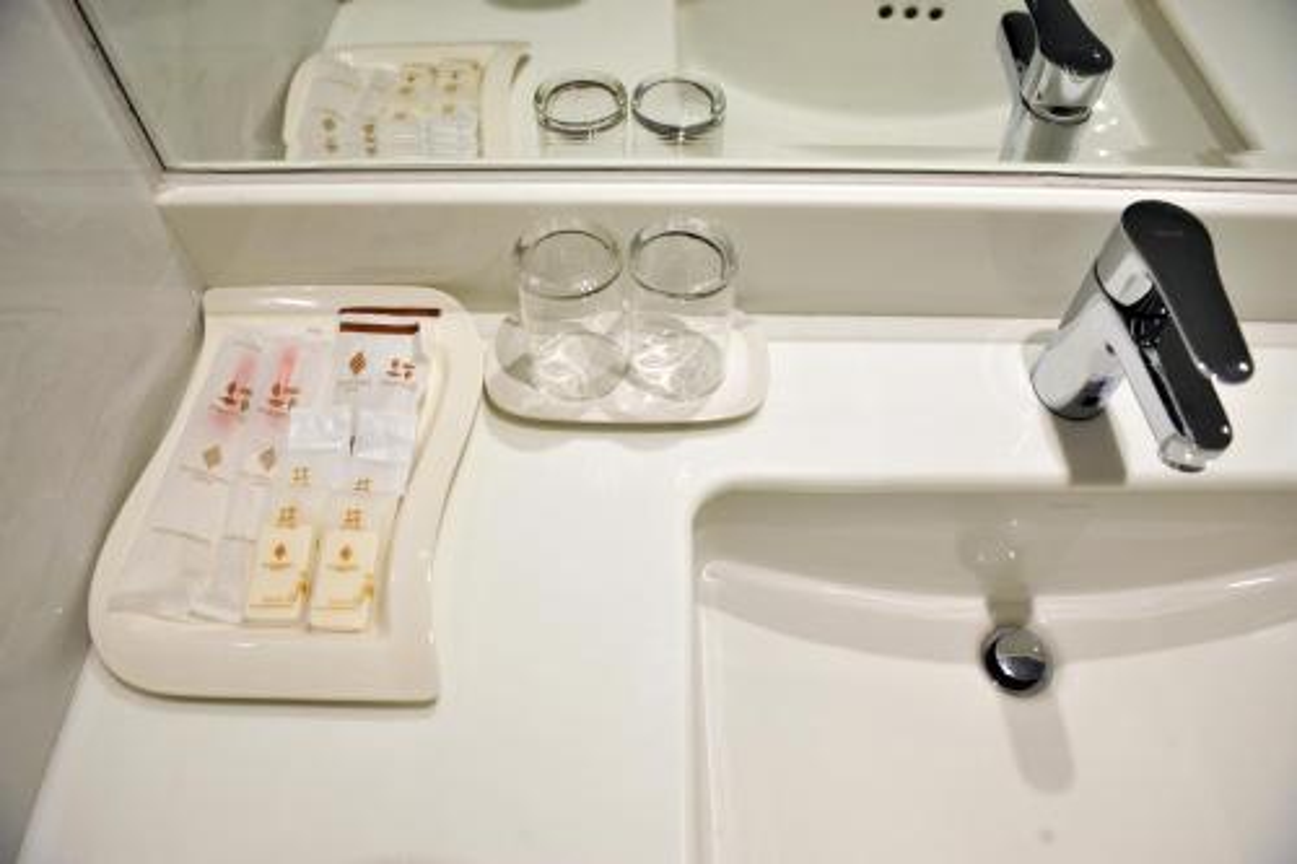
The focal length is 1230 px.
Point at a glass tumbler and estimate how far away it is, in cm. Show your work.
Position in the image: (571, 307)
Opposite edges: (561, 219), (582, 398)
Size in the image = sqrt((582 - 561)^2 + (398 - 219)^2) = 180 px
Actual size ≈ 11.0 cm
Depth = focal length * actual size / size in the image = 1230 * 11.0 / 180 = 75.2 cm
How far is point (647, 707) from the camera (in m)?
0.631
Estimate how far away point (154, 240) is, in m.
0.716
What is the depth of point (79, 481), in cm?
64.3
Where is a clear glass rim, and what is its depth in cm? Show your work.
Position in the image: (574, 284)
Opposite edges: (514, 260), (621, 260)
Size in the image = 621 - 514 = 107 px
Actual size ≈ 6.3 cm
Depth = focal length * actual size / size in the image = 1230 * 6.3 / 107 = 72.4 cm
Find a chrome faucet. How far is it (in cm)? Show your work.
Position in the image: (1150, 336)
Opposite edges: (1145, 201), (1166, 463)
Size in the image = sqrt((1166 - 1145)^2 + (463 - 201)^2) = 263 px
Actual size ≈ 13.6 cm
Depth = focal length * actual size / size in the image = 1230 * 13.6 / 263 = 63.6 cm
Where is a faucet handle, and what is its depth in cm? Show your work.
Position in the image: (1176, 286)
Opposite edges: (1124, 211), (1241, 382)
Size in the image = sqrt((1241 - 1124)^2 + (382 - 211)^2) = 207 px
Actual size ≈ 10.6 cm
Depth = focal length * actual size / size in the image = 1230 * 10.6 / 207 = 63.0 cm
